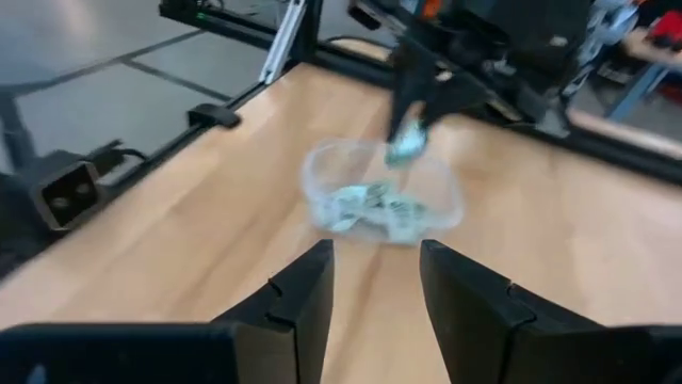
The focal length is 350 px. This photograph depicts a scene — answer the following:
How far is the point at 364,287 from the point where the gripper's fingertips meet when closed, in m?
0.18

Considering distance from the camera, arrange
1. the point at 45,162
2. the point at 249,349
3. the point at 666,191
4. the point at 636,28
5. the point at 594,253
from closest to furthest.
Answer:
the point at 249,349 < the point at 45,162 < the point at 594,253 < the point at 666,191 < the point at 636,28

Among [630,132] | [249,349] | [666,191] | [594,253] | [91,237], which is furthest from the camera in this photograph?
[630,132]

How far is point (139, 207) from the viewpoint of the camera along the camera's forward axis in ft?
0.96

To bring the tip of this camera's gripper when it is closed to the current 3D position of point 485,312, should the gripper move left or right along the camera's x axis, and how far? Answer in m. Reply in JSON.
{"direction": "right", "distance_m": 0.017}

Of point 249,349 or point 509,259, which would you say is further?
point 509,259

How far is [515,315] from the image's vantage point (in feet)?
0.20

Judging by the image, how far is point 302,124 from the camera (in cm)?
43.7

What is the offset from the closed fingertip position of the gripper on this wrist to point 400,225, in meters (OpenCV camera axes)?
(0.042, 0.011, 0.210)

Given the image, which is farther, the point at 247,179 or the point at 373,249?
the point at 247,179

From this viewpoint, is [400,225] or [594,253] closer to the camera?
[400,225]

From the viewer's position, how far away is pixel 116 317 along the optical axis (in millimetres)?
225

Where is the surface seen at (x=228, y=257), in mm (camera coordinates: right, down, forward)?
(-91, 51, 274)

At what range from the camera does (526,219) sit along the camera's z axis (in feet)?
1.26

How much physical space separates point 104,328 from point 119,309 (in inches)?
9.41

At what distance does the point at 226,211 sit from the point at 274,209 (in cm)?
4.3

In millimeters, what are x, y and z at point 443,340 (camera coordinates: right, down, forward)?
(26, 37, 87)

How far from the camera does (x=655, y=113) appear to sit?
2872mm

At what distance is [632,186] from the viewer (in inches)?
19.12

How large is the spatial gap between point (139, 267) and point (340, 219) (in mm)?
163

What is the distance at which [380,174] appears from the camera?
39.1 cm

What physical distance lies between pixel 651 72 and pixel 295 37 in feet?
7.08

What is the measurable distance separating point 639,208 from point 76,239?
61.8cm

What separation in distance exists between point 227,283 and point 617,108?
8.270ft

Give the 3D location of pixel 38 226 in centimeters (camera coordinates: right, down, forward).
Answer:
(-21.8, 2.3, 24.4)

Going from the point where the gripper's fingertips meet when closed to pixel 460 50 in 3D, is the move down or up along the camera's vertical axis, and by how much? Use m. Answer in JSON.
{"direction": "up", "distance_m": 0.125}

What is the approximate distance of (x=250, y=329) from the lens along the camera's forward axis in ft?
0.13
